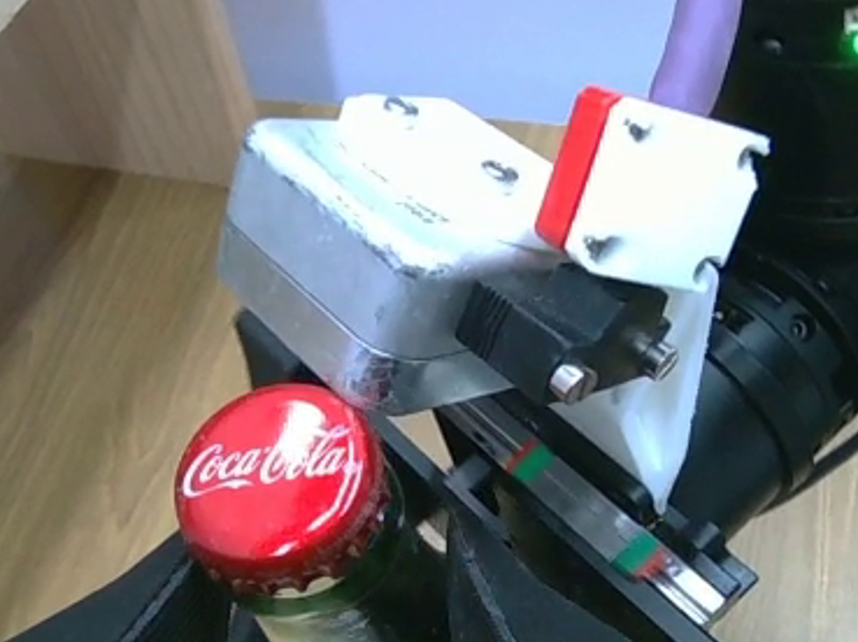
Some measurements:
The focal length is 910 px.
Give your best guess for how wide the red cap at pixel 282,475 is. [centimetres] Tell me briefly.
That'd be about 2.6 cm.
